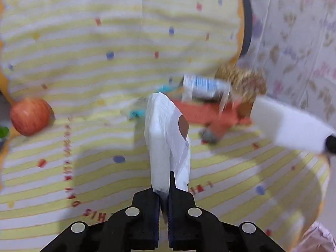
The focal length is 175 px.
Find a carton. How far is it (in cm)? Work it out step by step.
Pixel: (204, 87)
Endpoints: (181, 84), (228, 98)
Apparent size = sqrt((228 - 181)**2 + (98 - 84)**2) = 49 px
Actual size ~ 10.2 cm
Depth = focal length * actual size / apparent size = 175 * 10.2 / 49 = 36.4 cm
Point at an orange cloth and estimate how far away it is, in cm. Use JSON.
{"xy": [214, 117], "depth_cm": 30.6}
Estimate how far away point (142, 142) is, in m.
0.24
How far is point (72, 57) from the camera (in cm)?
25.1
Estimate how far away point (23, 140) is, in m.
0.23
